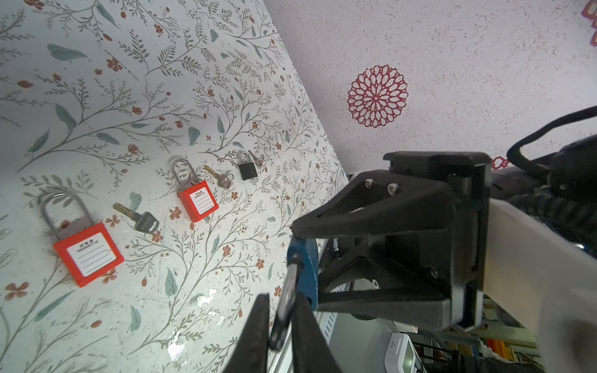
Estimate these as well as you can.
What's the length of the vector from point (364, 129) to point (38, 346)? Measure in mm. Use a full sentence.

The real-world distance between point (364, 129) and point (38, 346) is approximately 780 mm.

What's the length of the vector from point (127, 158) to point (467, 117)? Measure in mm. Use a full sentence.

The real-world distance between point (127, 158) and point (467, 117) is approximately 774 mm.

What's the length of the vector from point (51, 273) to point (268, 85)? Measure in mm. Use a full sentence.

The real-world distance between point (51, 273) and point (268, 85) is approximately 487 mm.

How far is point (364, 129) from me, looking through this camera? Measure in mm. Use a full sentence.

The range from the camera to point (364, 129) is 702 mm.

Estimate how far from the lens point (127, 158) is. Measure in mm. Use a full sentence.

Along the camera's viewing axis, point (127, 158) is 264 mm out.

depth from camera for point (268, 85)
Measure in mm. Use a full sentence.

Along the camera's viewing axis, point (268, 85) is 523 mm out.

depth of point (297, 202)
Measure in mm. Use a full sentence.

From the lens, point (297, 202) is about 496 mm away.

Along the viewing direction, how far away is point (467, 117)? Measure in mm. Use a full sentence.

Point (467, 117) has a depth from the camera of 566 mm.

